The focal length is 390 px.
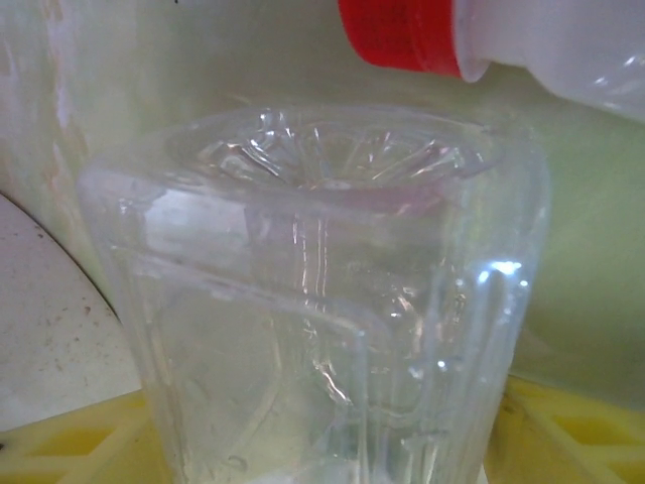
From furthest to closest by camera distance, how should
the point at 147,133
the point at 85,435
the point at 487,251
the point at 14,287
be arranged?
the point at 14,287, the point at 147,133, the point at 487,251, the point at 85,435

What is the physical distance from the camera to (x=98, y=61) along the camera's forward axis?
11.3cm

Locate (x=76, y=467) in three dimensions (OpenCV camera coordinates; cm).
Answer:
(-3.7, 3.3, 5.8)

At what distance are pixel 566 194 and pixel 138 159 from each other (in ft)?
0.39

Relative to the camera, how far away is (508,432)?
75mm

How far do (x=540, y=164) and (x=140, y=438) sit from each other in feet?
0.29

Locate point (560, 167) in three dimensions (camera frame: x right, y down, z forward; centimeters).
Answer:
(4.4, -1.4, 7.3)

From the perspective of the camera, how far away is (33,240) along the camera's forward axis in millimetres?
161

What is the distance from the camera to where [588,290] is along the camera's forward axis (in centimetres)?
8.0

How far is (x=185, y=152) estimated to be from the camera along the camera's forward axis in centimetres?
11.3

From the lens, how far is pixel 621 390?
0.09 m

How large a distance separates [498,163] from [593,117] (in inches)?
0.68

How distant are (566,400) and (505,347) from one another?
21 mm

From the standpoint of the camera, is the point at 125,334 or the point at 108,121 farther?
the point at 125,334

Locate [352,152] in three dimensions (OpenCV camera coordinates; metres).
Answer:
(0.006, -0.021, 0.091)

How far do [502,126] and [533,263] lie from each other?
30 mm

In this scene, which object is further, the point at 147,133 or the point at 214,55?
the point at 147,133

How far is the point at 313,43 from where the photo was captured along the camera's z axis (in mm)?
83

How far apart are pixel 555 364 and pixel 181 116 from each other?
114 millimetres

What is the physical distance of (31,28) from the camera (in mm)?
120

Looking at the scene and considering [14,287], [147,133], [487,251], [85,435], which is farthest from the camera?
[14,287]

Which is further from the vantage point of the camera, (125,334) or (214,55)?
(125,334)

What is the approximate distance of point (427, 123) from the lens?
0.08 metres
